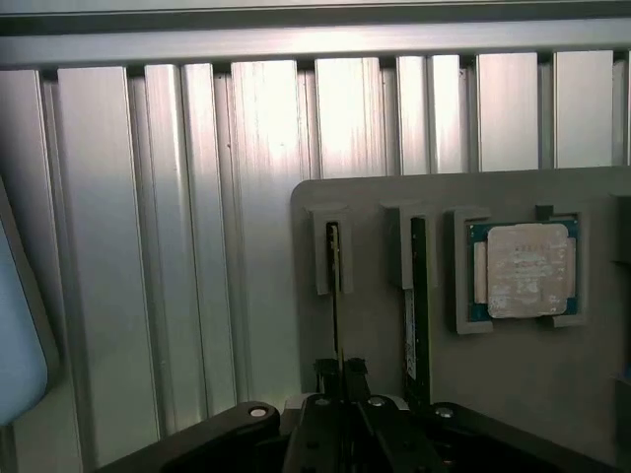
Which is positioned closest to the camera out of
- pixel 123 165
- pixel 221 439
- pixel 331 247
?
pixel 221 439

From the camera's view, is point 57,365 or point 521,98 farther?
point 521,98

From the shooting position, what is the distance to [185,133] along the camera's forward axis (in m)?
0.186

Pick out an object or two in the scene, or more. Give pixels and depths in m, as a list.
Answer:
- grey holder (514, 384): 0.195 m
- square silver processor chip (526, 272): 0.177 m
- ram (336, 285): 0.161 m

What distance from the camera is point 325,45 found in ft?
0.607

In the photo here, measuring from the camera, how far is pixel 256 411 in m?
0.101

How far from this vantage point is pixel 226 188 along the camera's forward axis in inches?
7.39

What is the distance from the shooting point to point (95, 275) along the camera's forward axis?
0.185 meters

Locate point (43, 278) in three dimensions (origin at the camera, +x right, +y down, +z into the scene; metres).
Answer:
(-0.129, 0.018, 0.183)

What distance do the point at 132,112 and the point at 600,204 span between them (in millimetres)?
234

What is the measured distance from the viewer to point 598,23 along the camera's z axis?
19.3 cm

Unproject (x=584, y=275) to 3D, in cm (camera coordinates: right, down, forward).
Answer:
(12.6, 1.6, 18.0)

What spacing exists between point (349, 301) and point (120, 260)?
11.2 cm

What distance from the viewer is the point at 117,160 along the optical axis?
18.3cm

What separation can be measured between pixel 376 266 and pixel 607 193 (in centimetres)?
12.2

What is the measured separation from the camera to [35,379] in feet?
0.513

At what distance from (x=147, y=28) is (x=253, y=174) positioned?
3.34 inches
